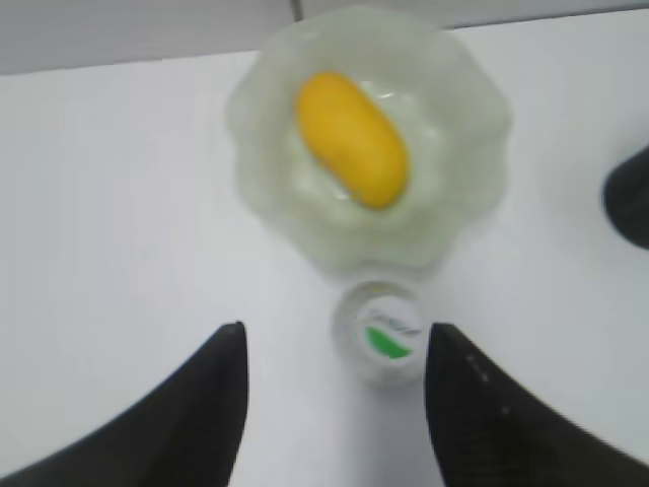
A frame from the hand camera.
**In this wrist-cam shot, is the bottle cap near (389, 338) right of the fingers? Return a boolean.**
True

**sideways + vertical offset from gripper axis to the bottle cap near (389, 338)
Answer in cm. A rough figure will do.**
Right 5 centimeters, down 15 centimeters.

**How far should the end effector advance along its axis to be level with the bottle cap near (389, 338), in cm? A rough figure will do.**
23 centimeters.

